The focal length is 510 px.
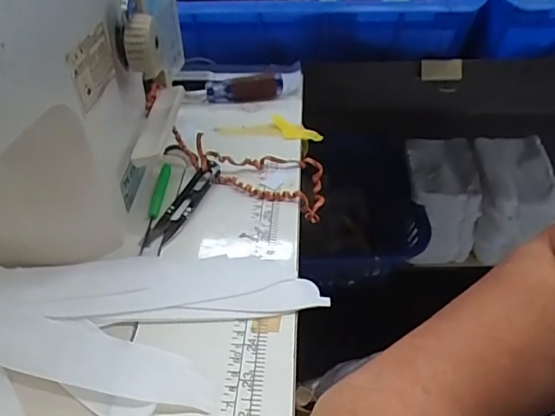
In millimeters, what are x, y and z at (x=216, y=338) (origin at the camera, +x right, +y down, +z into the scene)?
(-40, 86, 331)

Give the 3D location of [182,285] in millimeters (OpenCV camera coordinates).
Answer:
(-68, 55, 361)

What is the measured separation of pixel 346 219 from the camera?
108.2cm

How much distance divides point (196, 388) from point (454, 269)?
81.3 cm

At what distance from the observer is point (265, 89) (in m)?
0.571

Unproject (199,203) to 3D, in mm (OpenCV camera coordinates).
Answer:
(-66, -4, 425)

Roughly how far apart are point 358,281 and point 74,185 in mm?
710

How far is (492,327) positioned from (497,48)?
0.464 metres

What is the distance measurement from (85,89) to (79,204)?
84 mm

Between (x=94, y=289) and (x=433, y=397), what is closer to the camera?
(x=433, y=397)

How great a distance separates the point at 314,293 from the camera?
357 millimetres

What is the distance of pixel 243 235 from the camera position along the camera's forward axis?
1.326 feet

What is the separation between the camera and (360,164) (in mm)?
1132

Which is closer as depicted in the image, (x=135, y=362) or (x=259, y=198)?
(x=135, y=362)

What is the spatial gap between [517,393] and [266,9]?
48.9cm

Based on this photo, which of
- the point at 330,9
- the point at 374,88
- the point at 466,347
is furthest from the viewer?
the point at 374,88

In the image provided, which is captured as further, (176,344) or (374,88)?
(374,88)

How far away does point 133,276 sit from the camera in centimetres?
36.5

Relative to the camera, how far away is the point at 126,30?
354 millimetres

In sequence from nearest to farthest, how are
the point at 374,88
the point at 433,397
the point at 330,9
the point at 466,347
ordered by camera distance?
the point at 433,397 → the point at 466,347 → the point at 330,9 → the point at 374,88

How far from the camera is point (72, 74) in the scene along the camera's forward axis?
0.999ft

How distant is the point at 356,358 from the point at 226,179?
0.716 m

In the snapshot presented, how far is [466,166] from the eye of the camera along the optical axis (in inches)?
42.95
